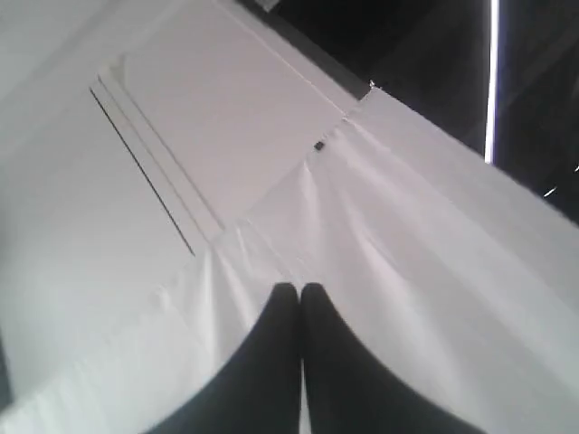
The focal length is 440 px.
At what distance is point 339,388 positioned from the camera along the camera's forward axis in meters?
0.068

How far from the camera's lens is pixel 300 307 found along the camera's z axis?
0.097m

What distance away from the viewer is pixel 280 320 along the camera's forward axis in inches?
3.60

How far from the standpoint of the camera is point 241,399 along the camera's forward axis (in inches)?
2.59

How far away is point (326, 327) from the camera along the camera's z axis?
88 mm

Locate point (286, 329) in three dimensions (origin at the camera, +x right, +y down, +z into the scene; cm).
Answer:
(0.0, 2.6, 8.8)

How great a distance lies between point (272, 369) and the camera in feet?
0.247

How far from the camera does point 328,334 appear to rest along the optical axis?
0.280 feet

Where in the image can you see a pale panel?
(227,117)

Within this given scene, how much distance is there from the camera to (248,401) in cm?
6.5
